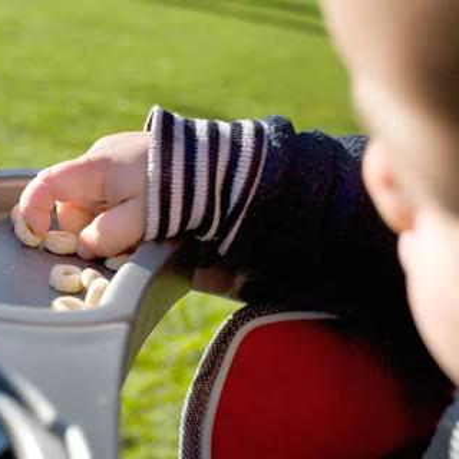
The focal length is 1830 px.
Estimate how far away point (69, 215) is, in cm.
65.9
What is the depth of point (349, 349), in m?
0.666
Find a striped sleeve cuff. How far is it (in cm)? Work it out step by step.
Pixel: (201, 175)
Edge pixels: (184, 231), (218, 121)
Span in pixels = sqrt((218 - 184)^2 + (231 - 121)^2) = 115 px
Physical span ≈ 4.1 cm
Depth = focal length * physical span / span in pixels = 1830 * 4.1 / 115 = 65.2 cm
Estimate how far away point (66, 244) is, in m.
0.645
